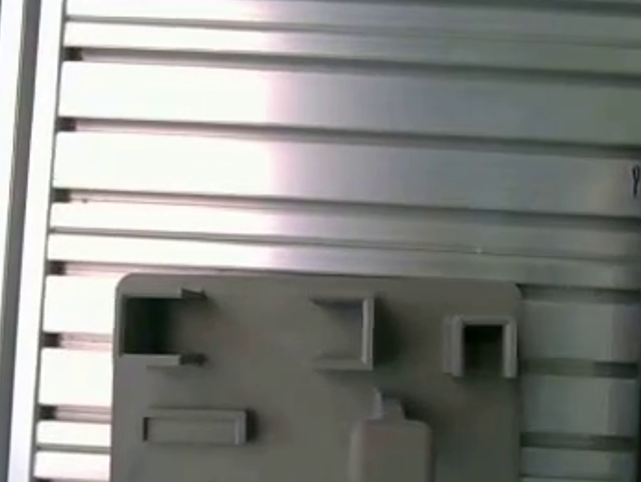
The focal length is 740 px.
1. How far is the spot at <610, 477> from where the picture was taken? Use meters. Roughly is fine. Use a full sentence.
In this image, the depth of the spot at <610, 477> is roughly 0.38 m.
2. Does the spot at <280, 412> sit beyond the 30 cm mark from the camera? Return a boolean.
True
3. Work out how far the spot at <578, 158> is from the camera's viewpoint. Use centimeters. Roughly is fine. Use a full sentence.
The camera sees the spot at <578, 158> at a depth of 40 cm.
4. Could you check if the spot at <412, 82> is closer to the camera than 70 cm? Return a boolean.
True
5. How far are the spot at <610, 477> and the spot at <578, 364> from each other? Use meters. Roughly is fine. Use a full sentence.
The 3D distance between the spot at <610, 477> and the spot at <578, 364> comes to 0.06 m.
